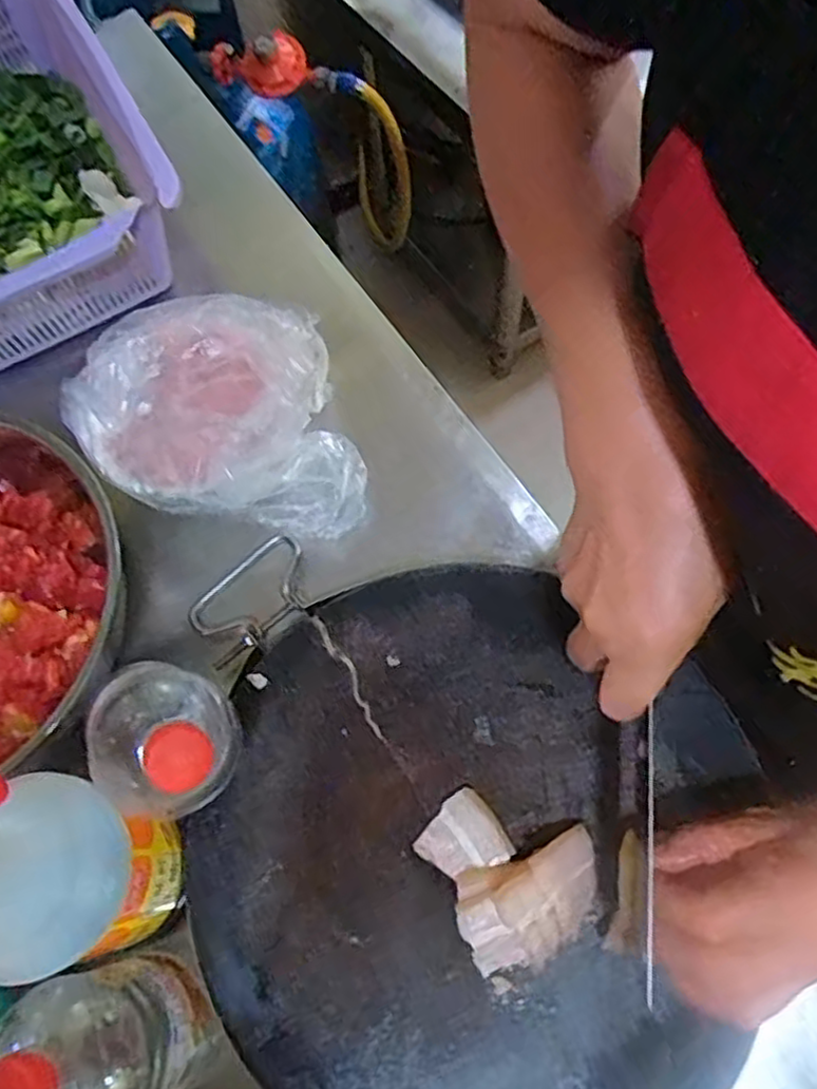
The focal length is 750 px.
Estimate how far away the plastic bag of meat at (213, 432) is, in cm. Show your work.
Edge pixels: (80, 447), (356, 449)
True span ≈ 19.2 cm
Apparent span = sqrt((356 - 80)^2 + (449 - 447)^2) = 276 px
Distance from the camera = focal length * true span / apparent span = 750 * 19.2 / 276 = 52.2 cm
